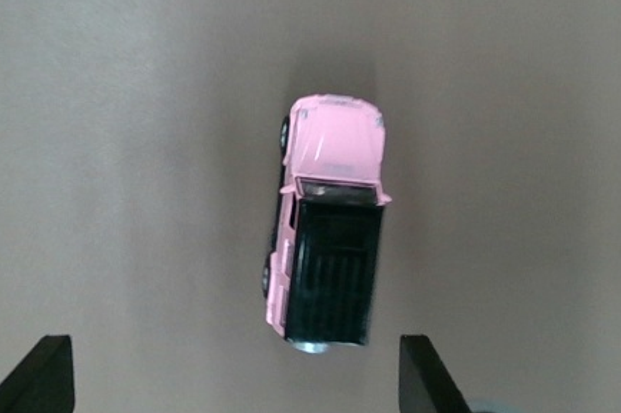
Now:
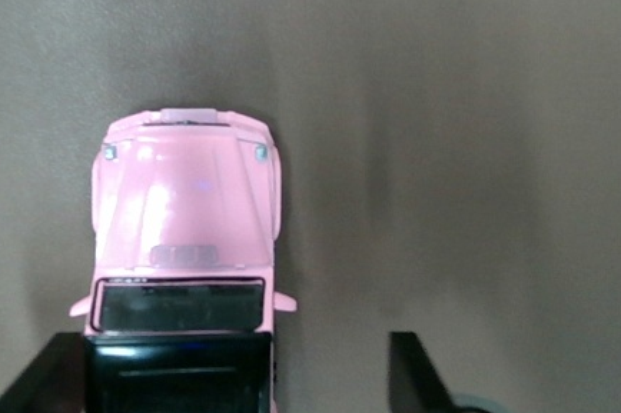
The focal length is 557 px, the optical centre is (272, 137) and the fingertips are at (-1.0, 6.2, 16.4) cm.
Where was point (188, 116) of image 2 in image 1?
[339, 101]
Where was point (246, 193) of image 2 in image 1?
[369, 142]
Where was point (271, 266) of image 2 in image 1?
[379, 179]
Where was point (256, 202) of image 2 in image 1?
[373, 148]
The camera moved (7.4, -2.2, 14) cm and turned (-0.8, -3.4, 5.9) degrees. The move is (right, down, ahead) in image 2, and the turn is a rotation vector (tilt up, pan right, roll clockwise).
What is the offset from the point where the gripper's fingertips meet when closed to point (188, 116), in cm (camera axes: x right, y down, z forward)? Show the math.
Same point in image 1: (339, 101)
Lens distortion: small
Corrected for the turn = (339, 101) rotated by (0.8, 3.4, -5.9) degrees = (368, 84)
Parallax in x = 368 - 188 = 180 px
Pixels from centre = 368 - 272 = 96 px
Depth = (focal length · move right - pixels from centre · move ahead) / parallax = (557 · 7.4 - 96 · 14) / 180 = (4121.8 - 1344) / 180 = 2777.8 / 180 = 15.4 cm
Right of the camera = (x - centre x) · depth / focal length = (188 - 272) · 15.4 / 557 = -2.3 cm
Down from the camera = (y - centre y) · depth / focal length = (116 - 137) · 15.4 / 557 = -0.6 cm
Offset = (right, down, depth) - fingertips = (-2.3, -0.6, 15.4) - (-1.0, 6.2, 16.4) = (-1.3, -6.8, -1.0) cm
Between the fingers? no
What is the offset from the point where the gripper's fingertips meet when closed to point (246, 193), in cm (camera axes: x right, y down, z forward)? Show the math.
Same point in image 1: (369, 142)
Lens distortion: small
Corrected for the turn = (369, 142) rotated by (0.8, 3.4, -5.9) degrees = (403, 122)
Parallax in x = 403 - 246 = 157 px
Pixels from centre = 403 - 272 = 131 px
Depth = (focal length · move right - pixels from centre · move ahead) / parallax = (557 · 7.4 - 131 · 14) / 157 = (4121.8 - 1834) / 157 = 2287.8 / 157 = 14.6 cm
Right of the camera = (x - centre x) · depth / focal length = (246 - 272) · 14.6 / 557 = -0.7 cm
Down from the camera = (y - centre y) · depth / focal length = (193 - 137) · 14.6 / 557 = 1.5 cm
Offset = (right, down, depth) - fingertips = (-0.7, 1.5, 14.6) - (-1.0, 6.2, 16.4) = (0.3, -4.7, -1.8) cm
Between the fingers? no
